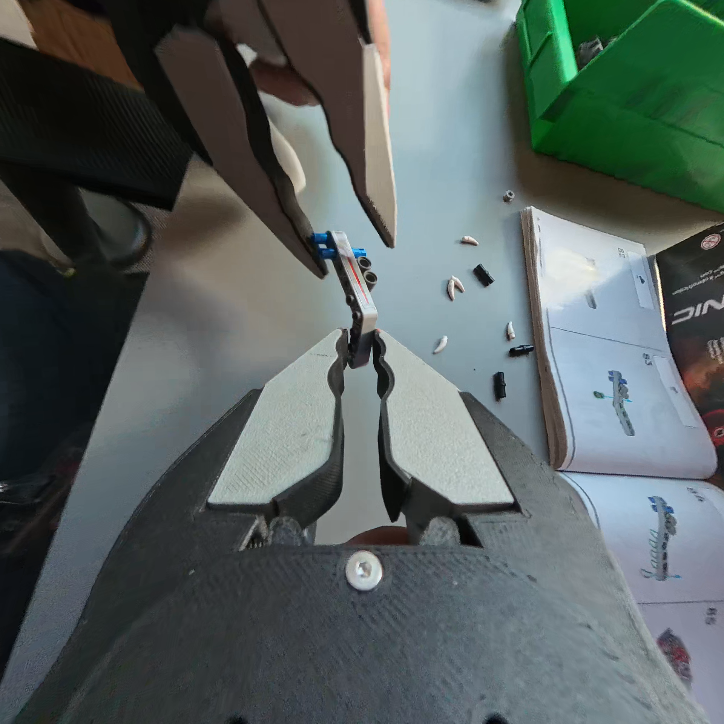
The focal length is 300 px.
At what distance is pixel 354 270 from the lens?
13.6 cm

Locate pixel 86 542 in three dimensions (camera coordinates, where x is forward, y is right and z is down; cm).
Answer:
(12.2, -11.1, 7.3)

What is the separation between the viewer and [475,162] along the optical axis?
0.808ft

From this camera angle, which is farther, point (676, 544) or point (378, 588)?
point (676, 544)

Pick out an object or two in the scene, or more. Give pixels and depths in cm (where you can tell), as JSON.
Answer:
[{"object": "blue pins", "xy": [323, 246]}, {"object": "table", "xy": [235, 313], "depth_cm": 16.3}, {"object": "green bin", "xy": [626, 90], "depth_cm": 21.4}, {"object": "bent lego beam", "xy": [358, 290], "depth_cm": 13.3}]

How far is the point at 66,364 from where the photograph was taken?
19.4 cm

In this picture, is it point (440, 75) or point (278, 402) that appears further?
point (440, 75)

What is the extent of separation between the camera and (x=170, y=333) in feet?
0.500

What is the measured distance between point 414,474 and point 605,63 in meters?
0.298

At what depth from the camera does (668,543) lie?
16.9cm

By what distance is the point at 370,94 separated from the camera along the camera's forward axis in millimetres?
105

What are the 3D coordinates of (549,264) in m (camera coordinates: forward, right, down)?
(0.226, 0.140, -0.073)

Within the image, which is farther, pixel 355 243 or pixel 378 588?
pixel 355 243

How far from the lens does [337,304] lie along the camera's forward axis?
0.181 metres

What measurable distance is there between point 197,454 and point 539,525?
77 millimetres

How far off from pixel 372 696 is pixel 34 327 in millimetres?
253

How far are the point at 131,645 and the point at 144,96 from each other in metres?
0.316

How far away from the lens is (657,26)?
0.180m
